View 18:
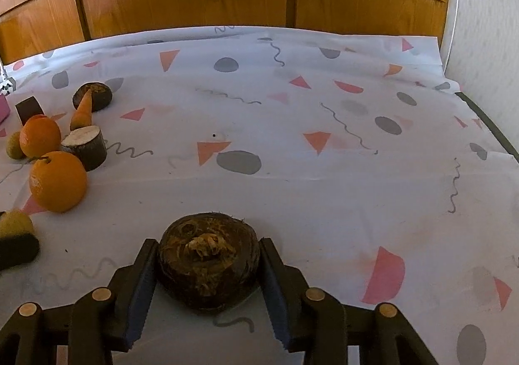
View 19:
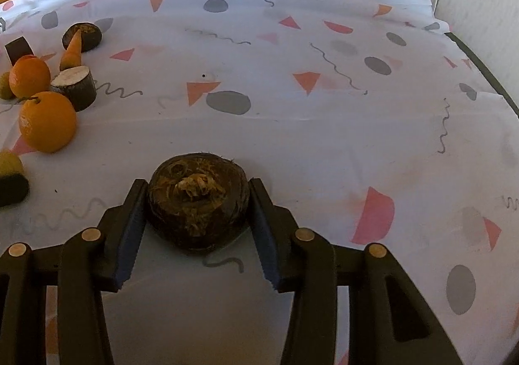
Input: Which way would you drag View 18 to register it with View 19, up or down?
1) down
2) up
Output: 2
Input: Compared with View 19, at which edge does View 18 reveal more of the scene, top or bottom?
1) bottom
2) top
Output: 2
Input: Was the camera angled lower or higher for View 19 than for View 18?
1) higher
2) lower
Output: 2
